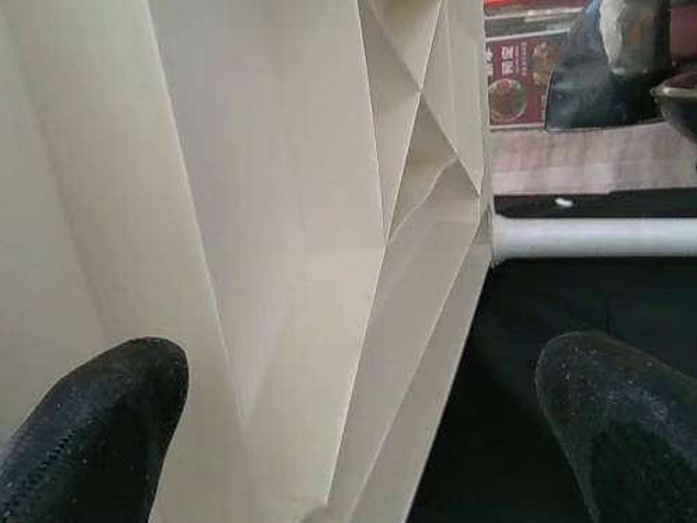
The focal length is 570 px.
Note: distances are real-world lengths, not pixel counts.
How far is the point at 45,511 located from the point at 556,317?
368 millimetres

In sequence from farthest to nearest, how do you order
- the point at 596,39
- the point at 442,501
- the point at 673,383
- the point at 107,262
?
the point at 596,39, the point at 442,501, the point at 107,262, the point at 673,383

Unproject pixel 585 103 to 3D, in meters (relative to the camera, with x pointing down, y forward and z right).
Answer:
(-0.267, 0.966, 0.397)

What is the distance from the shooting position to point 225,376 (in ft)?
0.380

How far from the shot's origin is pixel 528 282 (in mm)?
432

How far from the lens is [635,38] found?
0.943m

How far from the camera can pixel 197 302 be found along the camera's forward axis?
11.3 cm

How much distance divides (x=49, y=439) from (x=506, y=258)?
420 millimetres

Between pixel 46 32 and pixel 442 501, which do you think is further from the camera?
pixel 442 501

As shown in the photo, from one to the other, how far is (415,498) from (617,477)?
186 millimetres

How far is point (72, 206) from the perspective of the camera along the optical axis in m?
0.103

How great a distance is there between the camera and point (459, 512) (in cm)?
24.4

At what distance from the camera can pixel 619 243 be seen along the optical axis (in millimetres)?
429

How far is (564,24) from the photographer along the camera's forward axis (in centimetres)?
92.4

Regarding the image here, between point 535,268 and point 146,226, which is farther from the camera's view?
point 535,268

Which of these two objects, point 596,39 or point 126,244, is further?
point 596,39

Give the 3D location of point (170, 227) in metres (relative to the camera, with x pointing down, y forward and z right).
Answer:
(-0.007, 0.109, -0.035)

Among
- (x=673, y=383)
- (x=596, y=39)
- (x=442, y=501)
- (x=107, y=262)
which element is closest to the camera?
(x=673, y=383)

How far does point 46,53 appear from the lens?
95mm

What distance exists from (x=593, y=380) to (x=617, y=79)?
101.5 cm

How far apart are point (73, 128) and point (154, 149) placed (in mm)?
15

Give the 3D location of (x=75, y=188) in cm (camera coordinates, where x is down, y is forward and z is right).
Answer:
(-1.4, 10.2, -5.1)
